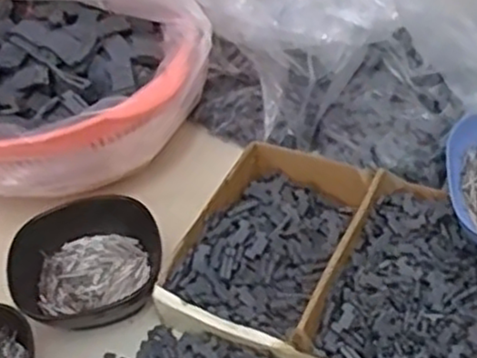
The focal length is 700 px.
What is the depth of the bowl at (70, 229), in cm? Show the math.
Edges: (6, 261), (161, 261)
Actual size ≈ 11.6 cm
Size in pixels = 161 - 6 = 155 px
Depth = focal length * actual size / size in pixels = 700 * 11.6 / 155 = 52.4 cm
